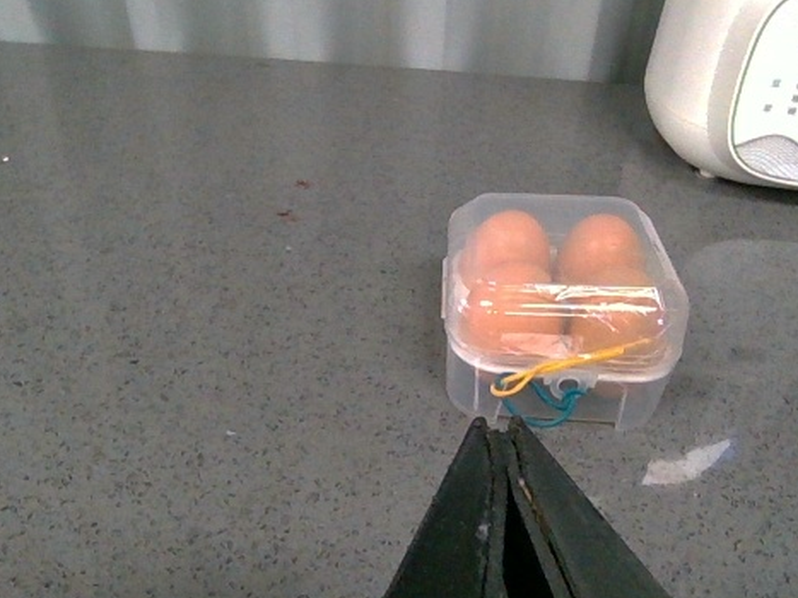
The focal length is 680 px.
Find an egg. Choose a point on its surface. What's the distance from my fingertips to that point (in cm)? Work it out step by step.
Where the fingertips would meet: pixel (485, 442), depth ≈ 10.2 cm
Egg: pixel (600, 241), depth ≈ 31.5 cm
Forward = object depth - fingertip depth = 31.5 - 10.2 = 21.3 cm
Right of the fingertips ≈ 7.2 cm
Down from the fingertips ≈ -4.8 cm
Straight-line distance = √(forward² + right² + down²) = √(21.3² + 7.2² + (-4.8)²) = 23.0 cm
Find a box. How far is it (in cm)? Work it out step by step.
Location: (561, 287)
Edge pixels: (443, 307), (688, 314)
Apparent span = √((688 - 443)² + (314 - 307)²) = 245 px
True span ≈ 10.1 cm
Depth = focal length × true span / apparent span = 680 × 10.1 / 245 = 28.0 cm
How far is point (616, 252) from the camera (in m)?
0.31
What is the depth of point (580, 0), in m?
0.68
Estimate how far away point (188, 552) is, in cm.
23.7
